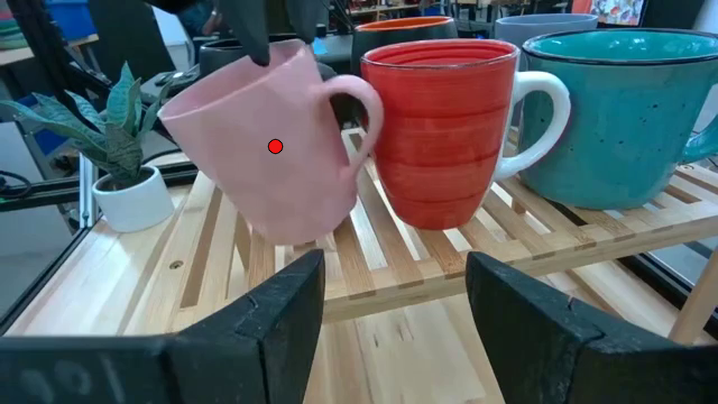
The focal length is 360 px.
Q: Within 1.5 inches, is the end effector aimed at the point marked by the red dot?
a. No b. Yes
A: a
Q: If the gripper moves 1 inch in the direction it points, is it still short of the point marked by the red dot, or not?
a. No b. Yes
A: b
